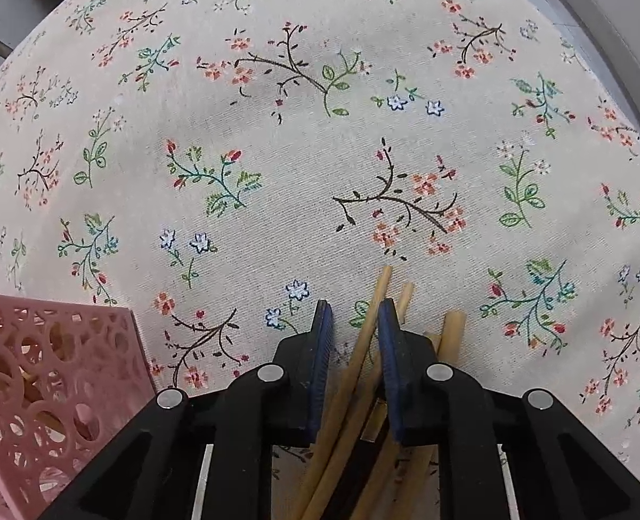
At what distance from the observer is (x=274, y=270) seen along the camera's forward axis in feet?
0.45

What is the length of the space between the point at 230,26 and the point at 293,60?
4.9cm

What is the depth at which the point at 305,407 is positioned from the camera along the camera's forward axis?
73 mm

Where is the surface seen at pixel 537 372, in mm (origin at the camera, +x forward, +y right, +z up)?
(119, 97, -54)

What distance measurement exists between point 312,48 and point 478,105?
89 millimetres

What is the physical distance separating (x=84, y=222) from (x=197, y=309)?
85 mm

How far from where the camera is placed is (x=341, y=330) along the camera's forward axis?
0.13m

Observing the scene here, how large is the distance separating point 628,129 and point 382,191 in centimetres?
16.8

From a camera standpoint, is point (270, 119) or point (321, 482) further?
point (270, 119)

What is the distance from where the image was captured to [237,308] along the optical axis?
13.7 centimetres

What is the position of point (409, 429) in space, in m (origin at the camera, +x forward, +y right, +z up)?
(0.068, 0.020, -0.040)

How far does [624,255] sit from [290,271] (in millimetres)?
164

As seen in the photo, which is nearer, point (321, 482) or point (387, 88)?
point (321, 482)

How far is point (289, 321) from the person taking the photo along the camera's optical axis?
134 millimetres

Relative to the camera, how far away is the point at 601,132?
126 millimetres

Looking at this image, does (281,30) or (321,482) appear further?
(281,30)

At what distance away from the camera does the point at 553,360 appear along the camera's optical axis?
11.9 centimetres

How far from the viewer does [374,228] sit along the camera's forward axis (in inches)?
5.28

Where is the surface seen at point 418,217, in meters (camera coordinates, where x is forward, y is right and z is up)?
(0.133, 0.041, 0.018)

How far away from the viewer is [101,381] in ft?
0.33

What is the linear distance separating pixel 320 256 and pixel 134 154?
0.362 ft
